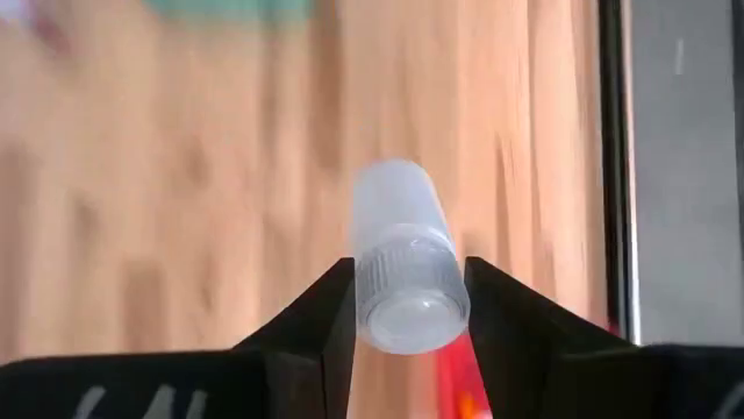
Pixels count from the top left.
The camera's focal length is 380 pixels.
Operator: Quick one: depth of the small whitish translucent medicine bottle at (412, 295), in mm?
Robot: around 92 mm
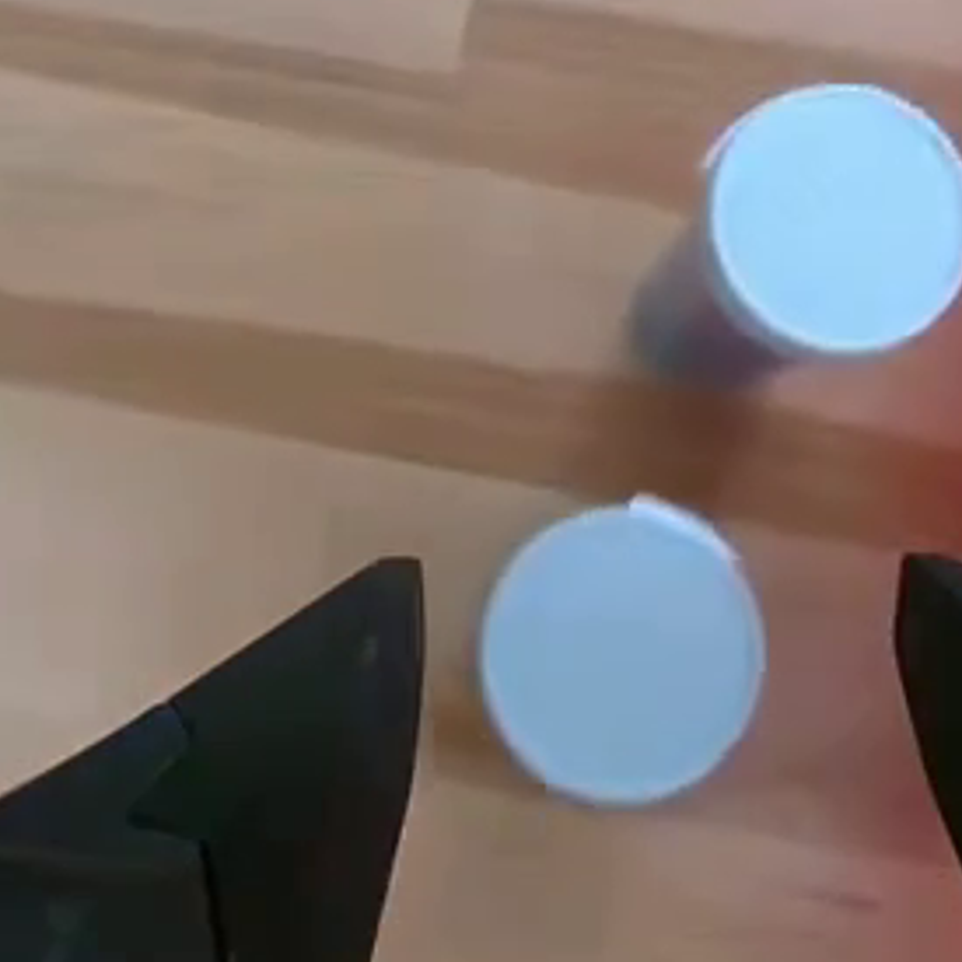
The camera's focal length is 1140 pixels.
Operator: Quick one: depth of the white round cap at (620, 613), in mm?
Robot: around 103 mm
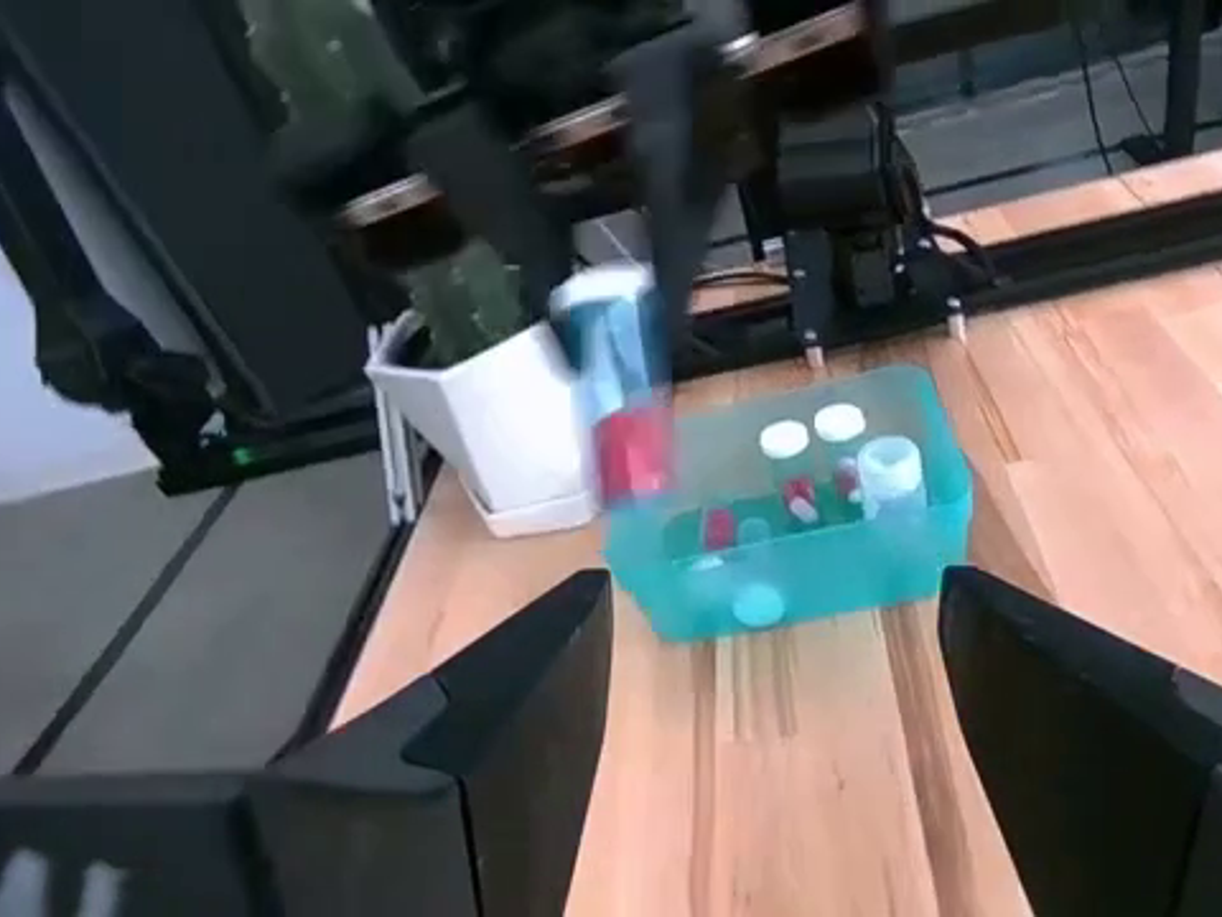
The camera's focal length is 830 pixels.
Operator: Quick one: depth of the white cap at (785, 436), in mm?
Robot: around 462 mm
